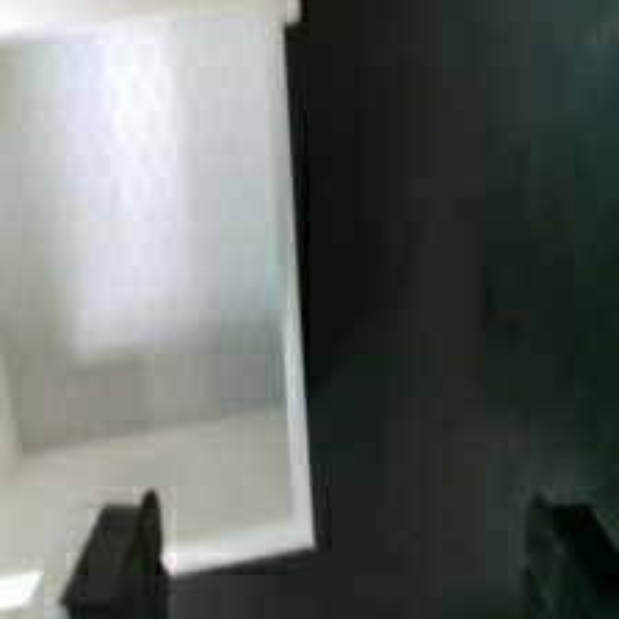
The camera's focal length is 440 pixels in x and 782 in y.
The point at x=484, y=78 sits 0.14 meters from the camera.
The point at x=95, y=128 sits 0.14 meters from the camera.
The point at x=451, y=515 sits 0.17 meters from the camera.
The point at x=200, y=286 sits 0.15 meters from the camera.
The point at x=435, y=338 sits 0.16 meters from the camera.
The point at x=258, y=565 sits 0.17 meters from the camera.
